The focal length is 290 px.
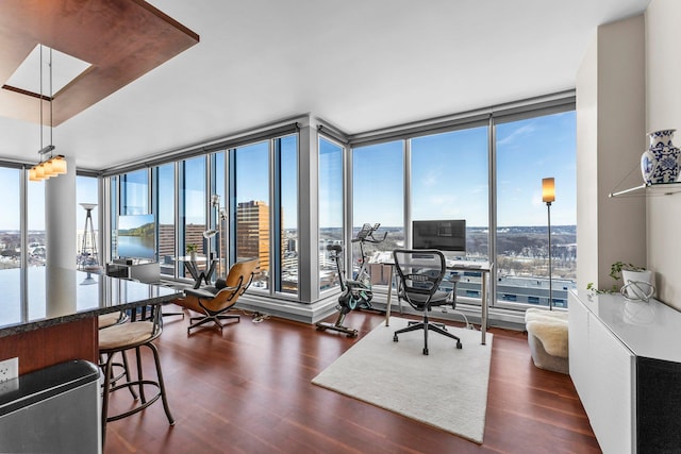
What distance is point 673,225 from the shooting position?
177 centimetres

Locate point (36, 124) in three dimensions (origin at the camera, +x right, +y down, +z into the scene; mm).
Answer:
(-4310, -1449, 4152)

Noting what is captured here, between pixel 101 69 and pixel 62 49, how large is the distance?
1.00 feet

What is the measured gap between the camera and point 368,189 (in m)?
4.72

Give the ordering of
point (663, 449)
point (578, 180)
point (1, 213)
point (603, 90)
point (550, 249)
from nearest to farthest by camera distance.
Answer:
point (663, 449) < point (603, 90) < point (578, 180) < point (550, 249) < point (1, 213)

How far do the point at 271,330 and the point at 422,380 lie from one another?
77.6 inches

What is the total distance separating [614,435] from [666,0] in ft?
8.27

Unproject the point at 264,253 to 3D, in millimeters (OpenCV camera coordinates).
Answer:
(-1192, 417, 4586)

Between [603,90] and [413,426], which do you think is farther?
[603,90]

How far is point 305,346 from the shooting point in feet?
10.2

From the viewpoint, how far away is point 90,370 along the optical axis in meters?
1.19

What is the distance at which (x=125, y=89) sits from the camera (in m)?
3.10

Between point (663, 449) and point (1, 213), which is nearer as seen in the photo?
point (663, 449)

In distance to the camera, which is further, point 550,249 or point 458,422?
point 550,249

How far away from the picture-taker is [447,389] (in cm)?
222

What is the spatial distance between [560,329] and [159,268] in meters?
5.81

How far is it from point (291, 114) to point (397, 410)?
137 inches

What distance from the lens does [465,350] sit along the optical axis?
2912 millimetres

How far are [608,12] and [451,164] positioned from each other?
214 cm

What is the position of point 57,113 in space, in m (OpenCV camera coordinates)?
(-3.03, -1.22, 3.14)

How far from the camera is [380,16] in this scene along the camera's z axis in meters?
2.07

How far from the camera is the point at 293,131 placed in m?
4.04

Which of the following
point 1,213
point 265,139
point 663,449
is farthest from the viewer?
point 1,213
